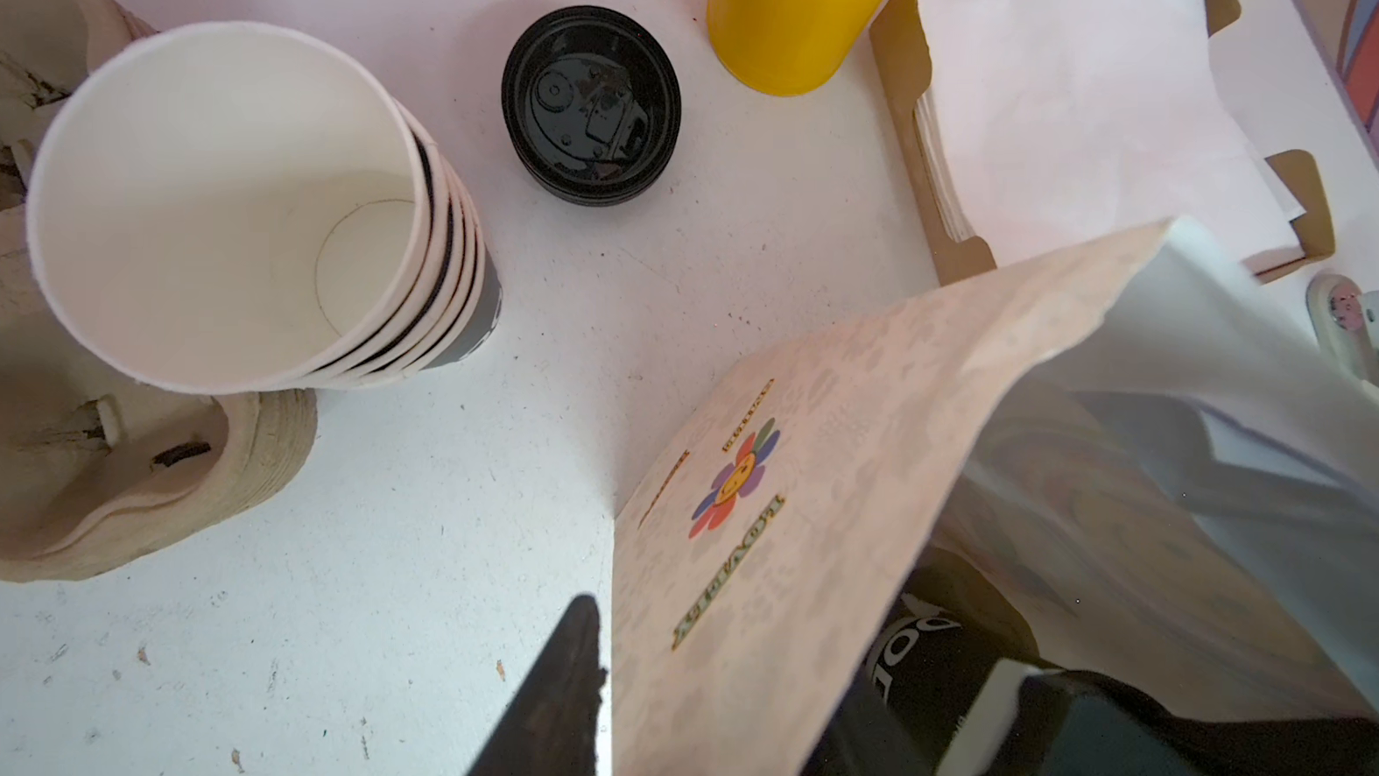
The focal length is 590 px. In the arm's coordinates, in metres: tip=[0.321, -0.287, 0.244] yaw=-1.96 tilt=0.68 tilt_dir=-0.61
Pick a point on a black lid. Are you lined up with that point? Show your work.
Black lid: pixel (593, 103)
Where the gripper would land if lowered vertically: (618, 489)
Error right in the picture ≈ -0.020 m
Error up in the picture ≈ 0.191 m
Picture right, in the arm's axes = (cos(yaw), sin(yaw)) = (cos(-1.96), sin(-1.96)) = (-0.379, -0.925)
Picture up, in the arm's axes = (-sin(yaw), cos(yaw)) = (0.925, -0.379)
Move = error right × picture right + error up × picture up = -0.020 × (-0.379, -0.925) + 0.191 × (0.925, -0.379) = (0.184, -0.054) m
New position = tip + move = (0.321, -0.287) + (0.184, -0.054) = (0.505, -0.341) m
Length of the move = √(0.184² + (-0.054)²) = 0.192 m
Lined up (within 0.02 m)? 0.192 ≥ 0.02, so no
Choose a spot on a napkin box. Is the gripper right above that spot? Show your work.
Napkin box: pixel (896, 34)
Where the gripper would land if lowered vertically: (618, 489)
Error right in the picture ≈ 0.156 m
Error up in the picture ≈ 0.245 m
Picture right, in the arm's axes = (cos(yaw), sin(yaw)) = (cos(-1.96), sin(-1.96)) = (-0.379, -0.925)
Picture up, in the arm's axes = (-sin(yaw), cos(yaw)) = (0.925, -0.379)
Move = error right × picture right + error up × picture up = 0.156 × (-0.379, -0.925) + 0.245 × (0.925, -0.379) = (0.168, -0.237) m
New position = tip + move = (0.321, -0.287) + (0.168, -0.237) = (0.489, -0.524) m
Length of the move = √(0.168² + (-0.237)²) = 0.291 m
Lined up (within 0.02 m)? 0.291 ≥ 0.02, so no
